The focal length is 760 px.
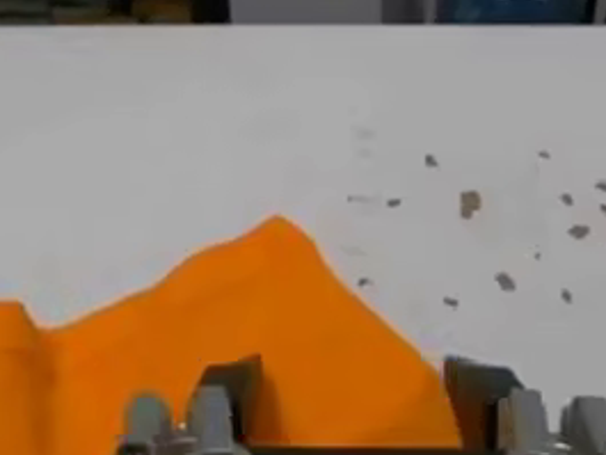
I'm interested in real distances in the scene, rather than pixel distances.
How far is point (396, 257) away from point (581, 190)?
8.3 cm

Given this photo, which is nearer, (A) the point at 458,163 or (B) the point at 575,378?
(B) the point at 575,378

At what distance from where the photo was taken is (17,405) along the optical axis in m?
0.24

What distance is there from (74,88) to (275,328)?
192 mm

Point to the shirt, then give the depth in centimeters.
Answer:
(85,396), 24.9 centimeters

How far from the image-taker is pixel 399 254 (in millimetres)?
274

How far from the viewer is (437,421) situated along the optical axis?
24.4 cm

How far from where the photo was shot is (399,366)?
0.23 metres

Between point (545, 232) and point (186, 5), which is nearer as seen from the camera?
point (545, 232)

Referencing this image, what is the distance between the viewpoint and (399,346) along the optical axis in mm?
236

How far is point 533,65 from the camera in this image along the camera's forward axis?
0.37m

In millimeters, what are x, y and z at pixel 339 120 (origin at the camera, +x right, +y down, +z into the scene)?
(17, -48, 340)

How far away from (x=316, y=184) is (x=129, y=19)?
1.53 metres

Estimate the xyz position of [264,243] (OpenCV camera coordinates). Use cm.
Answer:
(-1.4, 0.6, 27.3)

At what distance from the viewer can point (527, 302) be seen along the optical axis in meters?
0.25

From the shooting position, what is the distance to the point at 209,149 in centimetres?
32.9

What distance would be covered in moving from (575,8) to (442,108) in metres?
1.27

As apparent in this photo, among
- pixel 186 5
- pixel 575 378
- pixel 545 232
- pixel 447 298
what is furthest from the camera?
pixel 186 5
